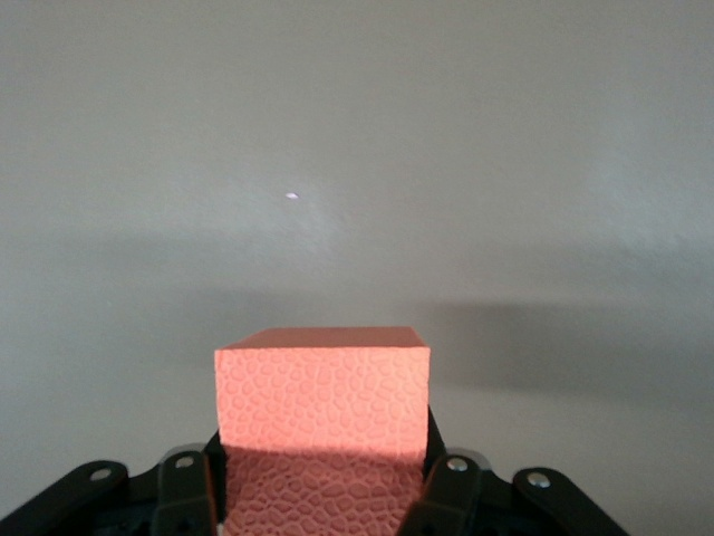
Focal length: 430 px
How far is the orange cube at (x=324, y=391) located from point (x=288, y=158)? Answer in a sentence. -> The estimated distance from point (x=288, y=158) to the orange cube at (x=324, y=391) is 257 millimetres.
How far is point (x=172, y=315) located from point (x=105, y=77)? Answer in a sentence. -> The estimated distance from point (x=105, y=77) to point (x=172, y=315) is 211 millimetres.
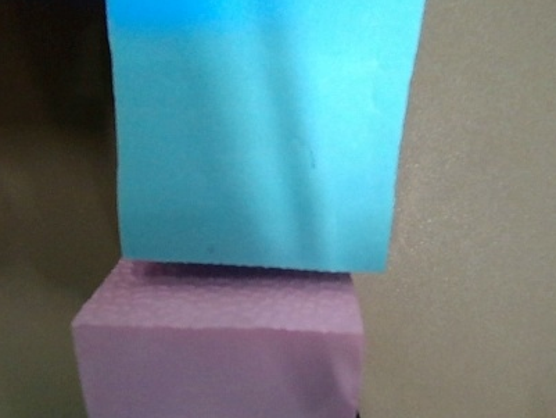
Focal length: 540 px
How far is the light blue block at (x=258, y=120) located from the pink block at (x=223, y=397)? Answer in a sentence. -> The estimated distance from the pink block at (x=223, y=397) to the light blue block at (x=258, y=120) is 58 millimetres.
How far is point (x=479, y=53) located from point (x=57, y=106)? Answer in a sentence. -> The estimated distance from point (x=57, y=106) to point (x=479, y=53) is 125 millimetres.
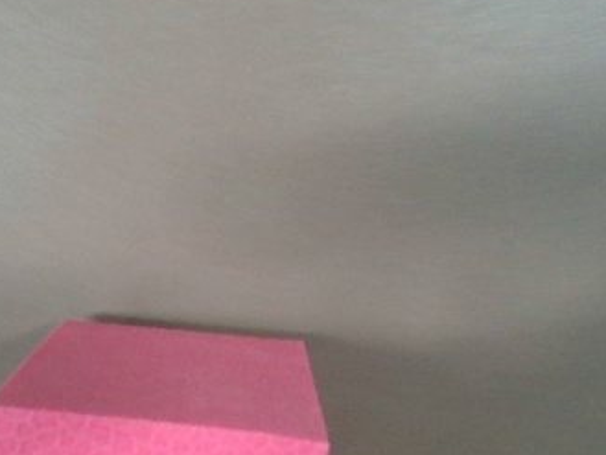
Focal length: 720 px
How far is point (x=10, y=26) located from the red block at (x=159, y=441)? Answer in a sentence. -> The estimated distance from the red block at (x=159, y=441) to point (x=10, y=26) is 114 millimetres.
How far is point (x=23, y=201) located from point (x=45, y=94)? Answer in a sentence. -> The estimated distance from point (x=45, y=94) to point (x=23, y=201) is 28 millimetres.
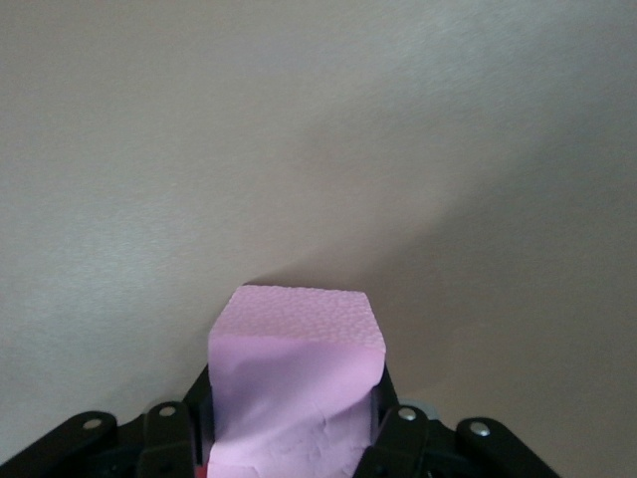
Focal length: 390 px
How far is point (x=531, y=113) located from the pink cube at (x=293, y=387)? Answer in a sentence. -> The estimated distance from the pink cube at (x=293, y=387) to point (x=531, y=113) is 157 millimetres.
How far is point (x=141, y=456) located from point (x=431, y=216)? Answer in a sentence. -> The estimated distance from point (x=431, y=216) to point (x=141, y=456) is 145 millimetres.
